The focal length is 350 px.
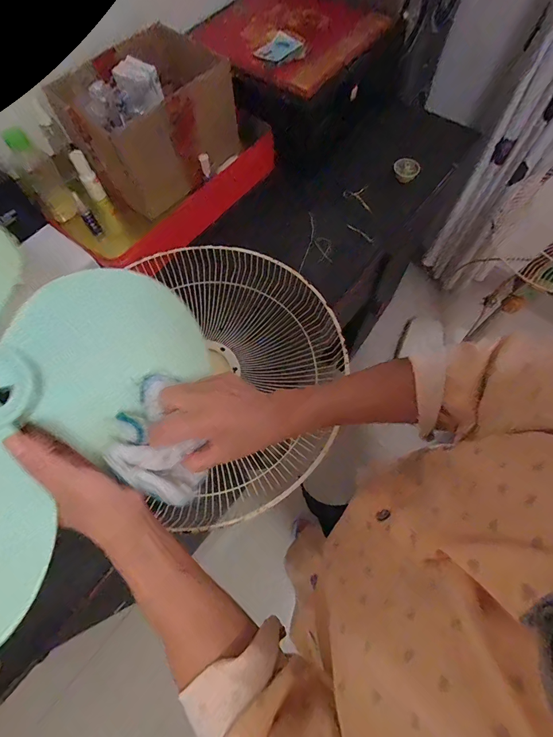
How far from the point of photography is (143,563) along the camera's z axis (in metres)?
0.281

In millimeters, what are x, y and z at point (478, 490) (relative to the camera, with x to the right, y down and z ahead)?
(137, 83, 240)

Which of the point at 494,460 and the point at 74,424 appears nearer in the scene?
the point at 494,460

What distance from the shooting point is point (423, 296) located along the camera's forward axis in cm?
167.8

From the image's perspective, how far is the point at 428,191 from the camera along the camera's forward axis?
124.0 cm

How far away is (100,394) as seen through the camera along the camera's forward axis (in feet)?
1.081

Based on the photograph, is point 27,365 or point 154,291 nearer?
point 27,365

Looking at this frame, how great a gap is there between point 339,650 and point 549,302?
1.014 metres

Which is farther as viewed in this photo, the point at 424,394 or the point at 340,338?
the point at 340,338

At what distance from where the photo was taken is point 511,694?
14.5cm

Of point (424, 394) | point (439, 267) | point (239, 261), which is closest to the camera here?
point (424, 394)

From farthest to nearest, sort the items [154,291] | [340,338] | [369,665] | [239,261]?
[239,261] → [340,338] → [154,291] → [369,665]

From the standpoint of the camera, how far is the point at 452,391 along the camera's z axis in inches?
12.56

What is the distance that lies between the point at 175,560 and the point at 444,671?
208 mm

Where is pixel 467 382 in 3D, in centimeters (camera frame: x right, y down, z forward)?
(16.9, 1.2, 31.2)

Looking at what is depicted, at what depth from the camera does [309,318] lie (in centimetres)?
59.3

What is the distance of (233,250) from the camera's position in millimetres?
606

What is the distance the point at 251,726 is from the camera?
9.62 inches

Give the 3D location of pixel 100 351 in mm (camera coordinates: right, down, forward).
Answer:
(-168, -16, 336)

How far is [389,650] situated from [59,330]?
34.5cm

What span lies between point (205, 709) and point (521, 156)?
138.0cm

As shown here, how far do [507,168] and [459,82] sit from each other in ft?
1.025

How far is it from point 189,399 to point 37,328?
14.4cm
